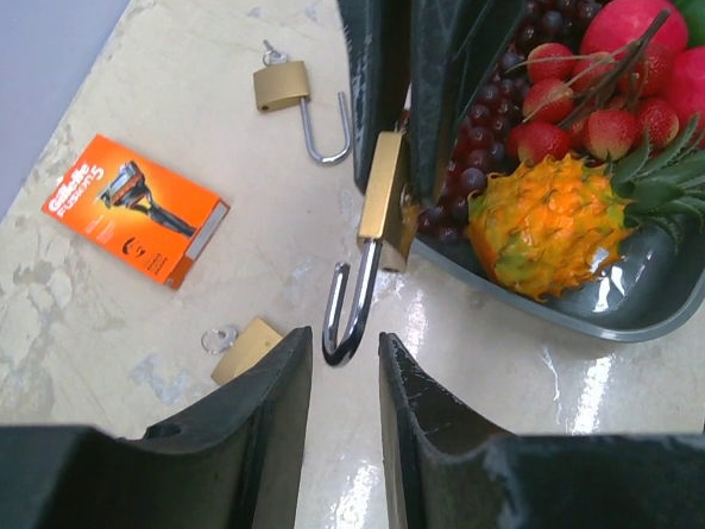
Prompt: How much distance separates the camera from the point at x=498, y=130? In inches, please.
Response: About 15.4 in

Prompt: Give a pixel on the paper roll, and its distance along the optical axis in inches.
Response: Paper roll not visible

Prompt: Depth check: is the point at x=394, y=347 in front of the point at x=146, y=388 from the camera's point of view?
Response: Yes

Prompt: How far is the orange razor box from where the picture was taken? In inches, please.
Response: About 18.3 in

